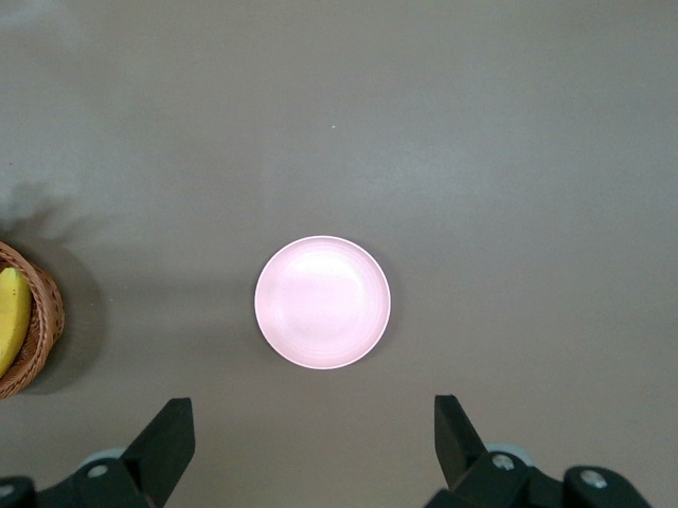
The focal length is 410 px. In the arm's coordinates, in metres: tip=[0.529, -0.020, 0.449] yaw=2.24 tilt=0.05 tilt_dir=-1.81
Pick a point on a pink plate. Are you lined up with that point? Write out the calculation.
Pink plate: pixel (321, 296)
Spot straight below the gripper: (340, 273)
Error right in the picture: about -0.029 m
Error up in the picture: about -0.035 m
Picture right, in the arm's axes = (cos(yaw), sin(yaw)) = (cos(2.24), sin(2.24)) = (-0.620, 0.784)
Picture up, in the arm's axes = (-sin(yaw), cos(yaw)) = (-0.784, -0.620)
Move = error right * picture right + error up * picture up = -0.029 * (-0.620, 0.784) + (-0.035) * (-0.784, -0.620) = (0.045, -0.001) m
Target = tip + move = (0.529, -0.020) + (0.045, -0.001) = (0.574, -0.021) m
Distance to move = sqrt(0.045^2 + (-0.001)^2) = 0.045 m
Lined up (within 0.02 m)? 0.045 >= 0.02, so no
